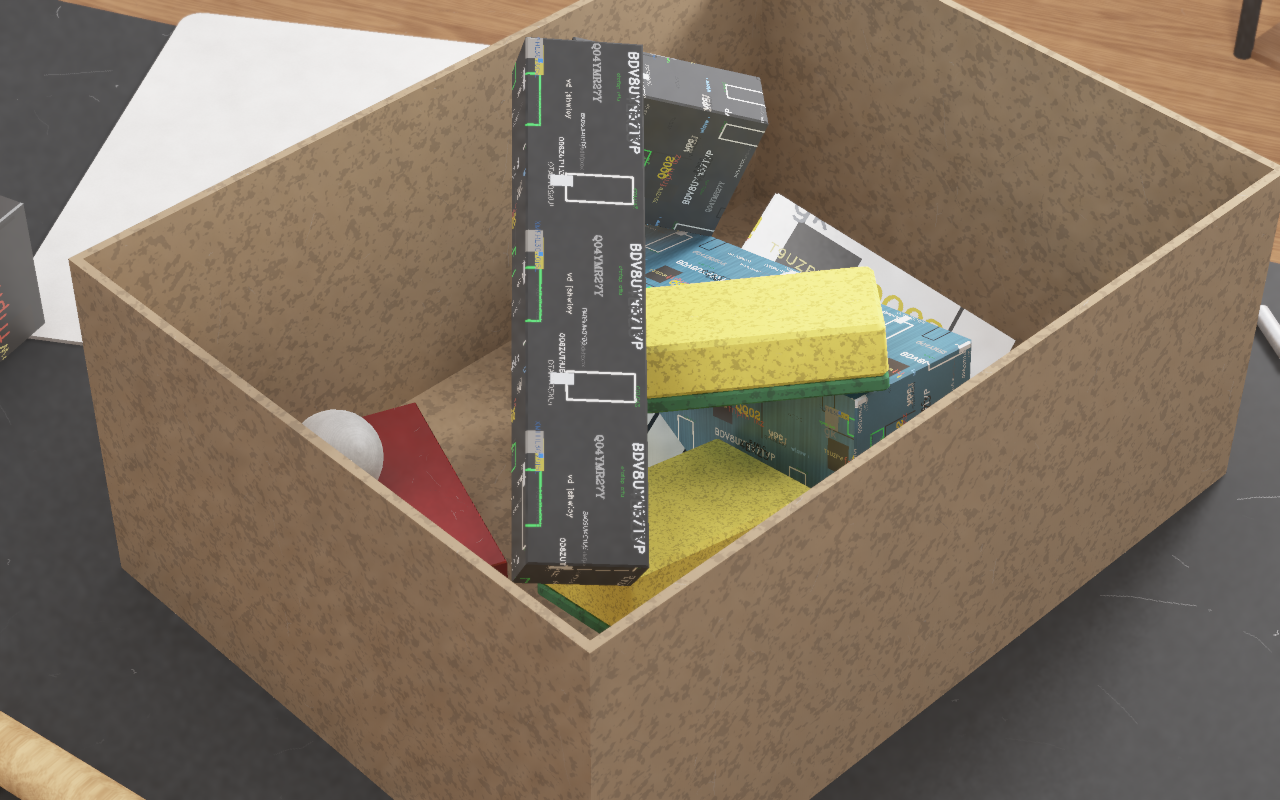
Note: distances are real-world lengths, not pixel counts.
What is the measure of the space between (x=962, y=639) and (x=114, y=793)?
34.7 cm

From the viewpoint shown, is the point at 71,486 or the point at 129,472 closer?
the point at 129,472

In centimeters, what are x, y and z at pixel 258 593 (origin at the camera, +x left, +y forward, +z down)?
(15.3, 103.6, 7.8)

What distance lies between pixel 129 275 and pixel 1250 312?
47.6 centimetres

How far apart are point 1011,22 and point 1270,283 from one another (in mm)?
1484

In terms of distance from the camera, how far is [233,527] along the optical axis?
102.4 cm

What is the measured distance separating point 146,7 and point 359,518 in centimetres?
191.2

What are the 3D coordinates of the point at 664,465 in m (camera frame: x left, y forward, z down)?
(-0.010, 1.047, 0.027)

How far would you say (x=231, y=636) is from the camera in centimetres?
107.7

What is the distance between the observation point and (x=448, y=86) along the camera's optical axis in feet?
3.700

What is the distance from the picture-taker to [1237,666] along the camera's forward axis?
1.090 metres

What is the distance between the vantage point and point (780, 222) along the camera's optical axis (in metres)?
1.158

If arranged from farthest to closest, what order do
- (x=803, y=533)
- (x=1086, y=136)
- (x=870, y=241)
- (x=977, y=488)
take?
1. (x=870, y=241)
2. (x=1086, y=136)
3. (x=977, y=488)
4. (x=803, y=533)

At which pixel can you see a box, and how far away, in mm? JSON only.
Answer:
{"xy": [578, 315], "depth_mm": 958}

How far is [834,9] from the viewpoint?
4.024 feet

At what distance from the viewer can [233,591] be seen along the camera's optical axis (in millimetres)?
1054

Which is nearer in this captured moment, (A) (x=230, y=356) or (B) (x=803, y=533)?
(B) (x=803, y=533)

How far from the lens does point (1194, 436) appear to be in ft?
3.728
